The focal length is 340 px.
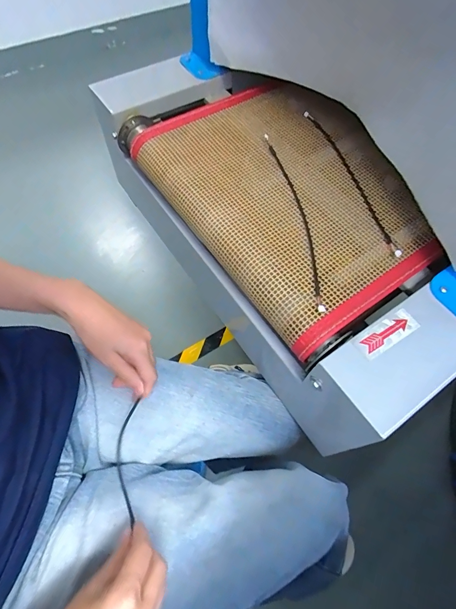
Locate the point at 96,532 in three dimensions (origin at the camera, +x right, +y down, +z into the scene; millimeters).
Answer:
(-124, 214, 319)

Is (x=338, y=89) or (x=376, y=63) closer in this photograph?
(x=376, y=63)

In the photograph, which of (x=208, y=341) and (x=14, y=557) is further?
(x=208, y=341)

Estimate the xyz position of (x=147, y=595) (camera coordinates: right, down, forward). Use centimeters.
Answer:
(-5.8, 21.1, 24.7)

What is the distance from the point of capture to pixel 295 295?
1.238ft

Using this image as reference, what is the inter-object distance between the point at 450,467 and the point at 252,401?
25.72 inches

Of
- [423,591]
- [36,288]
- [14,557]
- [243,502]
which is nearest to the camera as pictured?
[14,557]

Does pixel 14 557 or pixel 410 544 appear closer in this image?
pixel 14 557

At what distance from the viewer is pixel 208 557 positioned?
0.34m

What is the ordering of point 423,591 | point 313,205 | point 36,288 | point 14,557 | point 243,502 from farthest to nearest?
point 423,591, point 313,205, point 243,502, point 36,288, point 14,557

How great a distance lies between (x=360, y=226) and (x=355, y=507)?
0.72 m

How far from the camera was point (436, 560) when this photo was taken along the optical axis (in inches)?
29.52

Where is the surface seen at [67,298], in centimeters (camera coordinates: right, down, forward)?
(-16.2, -0.6, 34.3)

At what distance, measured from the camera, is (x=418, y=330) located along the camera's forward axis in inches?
13.69

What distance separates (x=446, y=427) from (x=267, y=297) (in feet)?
2.35

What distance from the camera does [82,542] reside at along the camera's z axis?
1.031 feet

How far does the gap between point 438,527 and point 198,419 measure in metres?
0.73

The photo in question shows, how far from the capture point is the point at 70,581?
0.29 meters

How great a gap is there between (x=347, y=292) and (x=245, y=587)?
0.32 metres

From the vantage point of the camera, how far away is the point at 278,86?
1.711 feet

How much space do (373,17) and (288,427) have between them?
45.7 cm

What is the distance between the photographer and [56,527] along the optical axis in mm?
313

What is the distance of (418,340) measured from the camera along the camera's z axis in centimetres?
34.3
